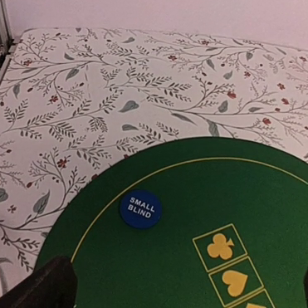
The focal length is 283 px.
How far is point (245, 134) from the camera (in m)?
0.43
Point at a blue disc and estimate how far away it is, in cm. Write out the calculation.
Position in the image: (140, 208)
Edges: (120, 210), (161, 210)
Span in pixels = 161 - 120 = 41 px
Physical span ≈ 4.9 cm
Distance from the camera = focal length * physical span / span in pixels = 283 * 4.9 / 41 = 33.8 cm
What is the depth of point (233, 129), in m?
0.43
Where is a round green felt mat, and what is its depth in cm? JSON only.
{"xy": [275, 211], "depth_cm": 35.5}
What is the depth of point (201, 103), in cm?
44.6
